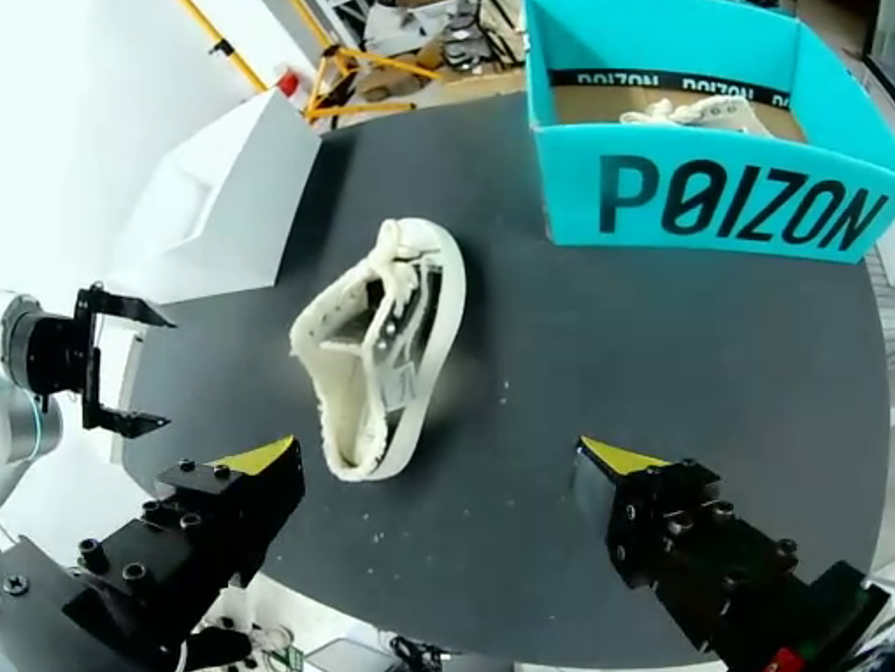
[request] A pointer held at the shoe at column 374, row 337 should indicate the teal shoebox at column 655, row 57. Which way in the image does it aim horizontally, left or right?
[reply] Right
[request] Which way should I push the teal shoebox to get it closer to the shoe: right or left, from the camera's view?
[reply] Left
